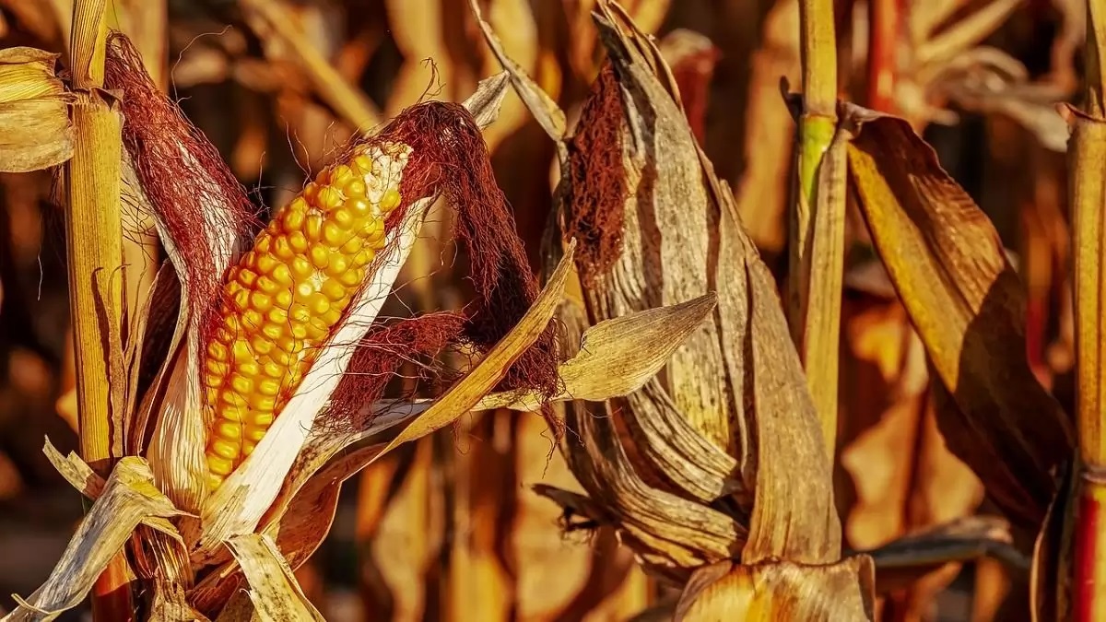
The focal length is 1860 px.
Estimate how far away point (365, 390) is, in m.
0.902
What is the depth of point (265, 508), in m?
0.861
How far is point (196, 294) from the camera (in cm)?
84.8
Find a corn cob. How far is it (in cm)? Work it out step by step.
Position in the image: (293, 296)
Opposite edges: (210, 485), (386, 143)
Span in pixels = √((386 − 210)² + (485 − 143)²) = 385 px
Physical span ≈ 17.5 cm
Depth = focal length × physical span / span in pixels = 1860 × 17.5 / 385 = 84.5 cm
